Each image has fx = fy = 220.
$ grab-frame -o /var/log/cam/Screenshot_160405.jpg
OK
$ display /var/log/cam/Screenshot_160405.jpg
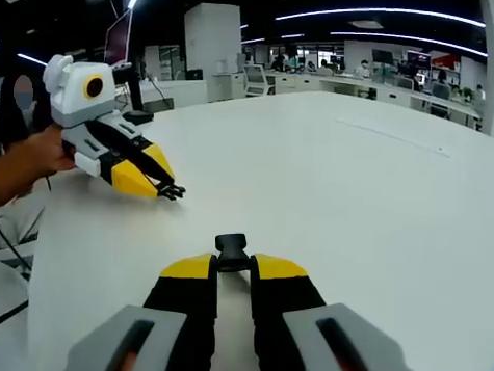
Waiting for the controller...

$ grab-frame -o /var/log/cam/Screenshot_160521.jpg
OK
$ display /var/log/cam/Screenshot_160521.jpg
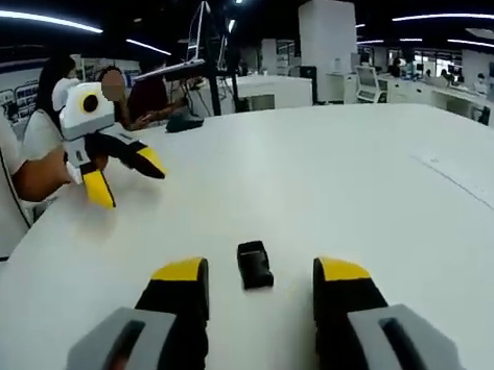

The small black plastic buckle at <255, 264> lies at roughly 140 mm from the camera.
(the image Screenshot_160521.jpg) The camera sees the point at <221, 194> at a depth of 244 mm.
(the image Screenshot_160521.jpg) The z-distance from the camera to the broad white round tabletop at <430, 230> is 140 mm.
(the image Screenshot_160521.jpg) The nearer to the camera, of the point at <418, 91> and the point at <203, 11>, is the point at <203, 11>.
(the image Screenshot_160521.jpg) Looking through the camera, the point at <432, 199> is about 173 mm away.
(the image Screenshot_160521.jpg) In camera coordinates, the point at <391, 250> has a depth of 137 mm.
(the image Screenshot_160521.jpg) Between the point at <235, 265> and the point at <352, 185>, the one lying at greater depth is the point at <352, 185>.
